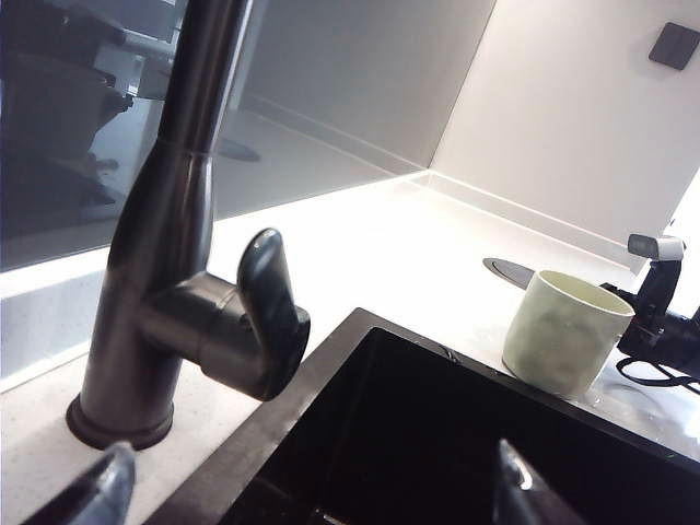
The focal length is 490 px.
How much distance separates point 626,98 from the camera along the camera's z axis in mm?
1173

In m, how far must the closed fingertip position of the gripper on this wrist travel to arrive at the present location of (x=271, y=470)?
0.19

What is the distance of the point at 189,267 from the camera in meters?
0.22

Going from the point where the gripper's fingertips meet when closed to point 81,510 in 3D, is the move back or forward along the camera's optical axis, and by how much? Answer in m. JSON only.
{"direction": "back", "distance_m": 0.018}

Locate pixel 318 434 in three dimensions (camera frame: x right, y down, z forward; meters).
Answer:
(-0.030, 0.127, 0.369)

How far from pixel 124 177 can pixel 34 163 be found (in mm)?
62

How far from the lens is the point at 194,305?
211mm

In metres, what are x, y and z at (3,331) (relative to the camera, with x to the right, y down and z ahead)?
(-0.166, 0.032, 0.233)

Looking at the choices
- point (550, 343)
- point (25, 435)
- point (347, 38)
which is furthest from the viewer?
point (347, 38)

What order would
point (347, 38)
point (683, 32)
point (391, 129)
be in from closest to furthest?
1. point (347, 38)
2. point (391, 129)
3. point (683, 32)

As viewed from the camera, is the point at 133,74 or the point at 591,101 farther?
the point at 591,101

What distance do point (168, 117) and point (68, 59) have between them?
78 millimetres

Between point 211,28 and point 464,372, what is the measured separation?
340 millimetres

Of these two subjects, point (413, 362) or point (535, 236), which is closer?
point (413, 362)

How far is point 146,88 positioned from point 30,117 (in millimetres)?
74

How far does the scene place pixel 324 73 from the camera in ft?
1.72

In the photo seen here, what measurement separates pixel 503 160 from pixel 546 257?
36.5cm

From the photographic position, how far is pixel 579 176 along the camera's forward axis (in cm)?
123.7

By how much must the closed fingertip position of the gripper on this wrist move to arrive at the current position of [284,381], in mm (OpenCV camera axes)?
(-24, 14, 124)

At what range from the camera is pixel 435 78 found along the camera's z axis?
991mm

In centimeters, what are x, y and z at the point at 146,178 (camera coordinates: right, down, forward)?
(-8.8, -3.5, 20.5)

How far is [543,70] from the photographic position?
121.6 centimetres

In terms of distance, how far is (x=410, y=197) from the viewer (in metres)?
1.16

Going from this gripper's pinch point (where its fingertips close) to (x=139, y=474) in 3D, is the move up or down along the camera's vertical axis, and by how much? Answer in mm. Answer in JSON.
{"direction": "down", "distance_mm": 58}

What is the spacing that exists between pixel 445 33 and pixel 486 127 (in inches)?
15.95

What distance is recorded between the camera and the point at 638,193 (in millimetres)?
1204

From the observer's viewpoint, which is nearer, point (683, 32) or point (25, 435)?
point (25, 435)
